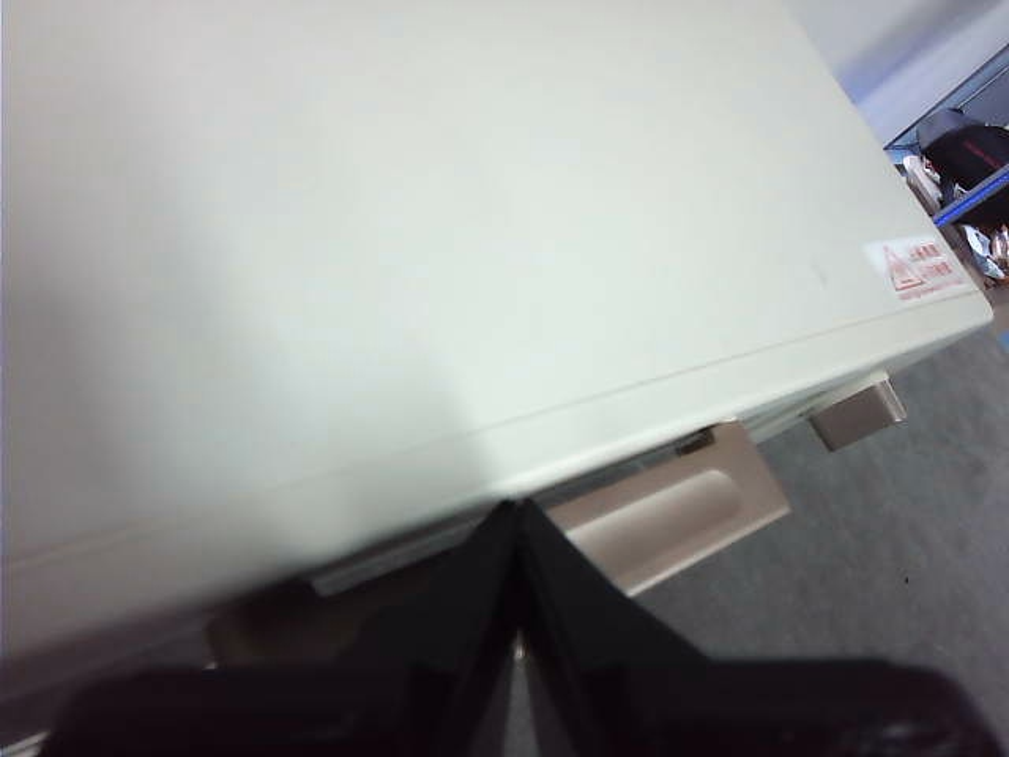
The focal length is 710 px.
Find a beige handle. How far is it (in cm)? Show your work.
Position in the image: (678, 505)
Edges: (648, 469), (695, 562)
Size in the image = sqrt((695 - 648)^2 + (562 - 469)^2) = 104 px
Physical size: about 2.4 cm
Distance = focal length * physical size / size in the image = 710 * 2.4 / 104 = 16.4 cm
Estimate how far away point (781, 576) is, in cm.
43.8
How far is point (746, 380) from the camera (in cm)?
17.3
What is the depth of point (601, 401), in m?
0.149
